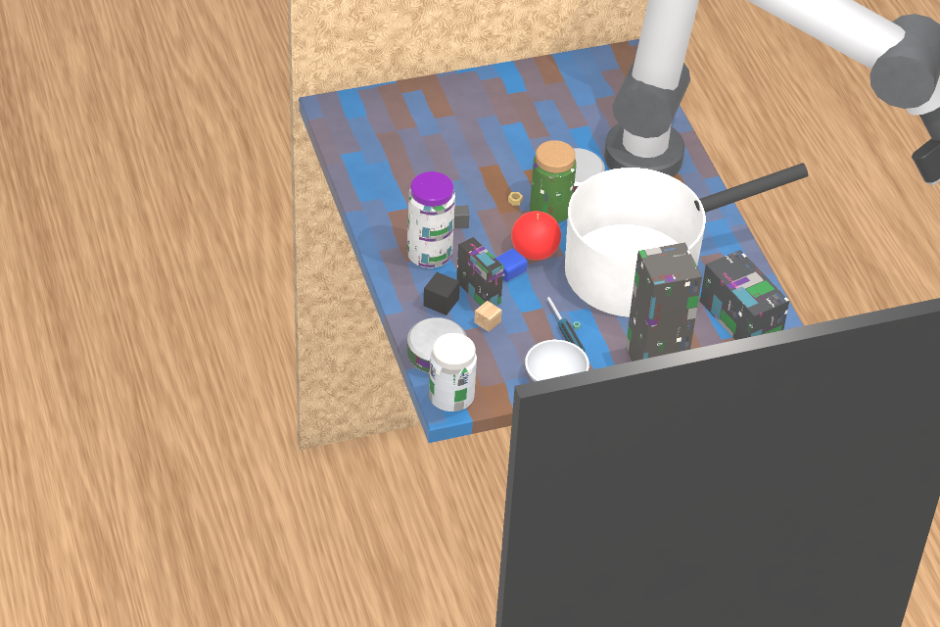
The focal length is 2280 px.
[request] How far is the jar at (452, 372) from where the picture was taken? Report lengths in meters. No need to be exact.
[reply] about 3.1 meters
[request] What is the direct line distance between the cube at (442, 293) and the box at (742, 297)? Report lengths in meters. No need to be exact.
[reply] about 0.4 meters
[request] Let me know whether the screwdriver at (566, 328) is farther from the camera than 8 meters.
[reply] no
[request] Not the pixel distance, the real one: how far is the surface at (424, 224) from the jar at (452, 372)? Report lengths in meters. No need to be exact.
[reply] about 0.3 meters
